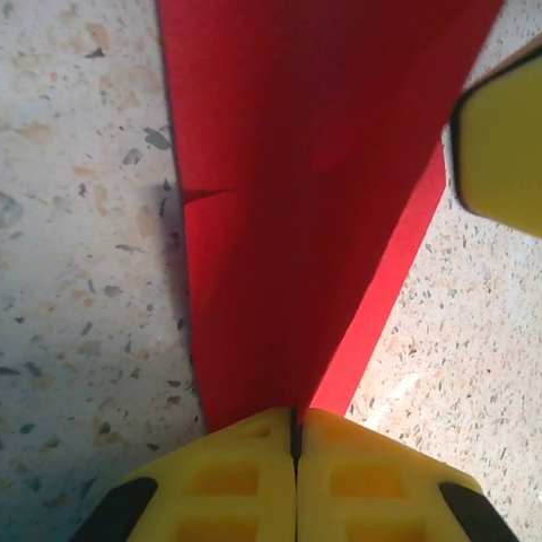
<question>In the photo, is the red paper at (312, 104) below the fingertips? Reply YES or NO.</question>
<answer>NO.</answer>
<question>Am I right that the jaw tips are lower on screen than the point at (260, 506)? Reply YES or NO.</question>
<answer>NO.</answer>
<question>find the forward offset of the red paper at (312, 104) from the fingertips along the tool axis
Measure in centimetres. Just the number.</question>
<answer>3.6</answer>
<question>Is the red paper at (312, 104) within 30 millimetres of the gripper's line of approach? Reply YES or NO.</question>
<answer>NO.</answer>
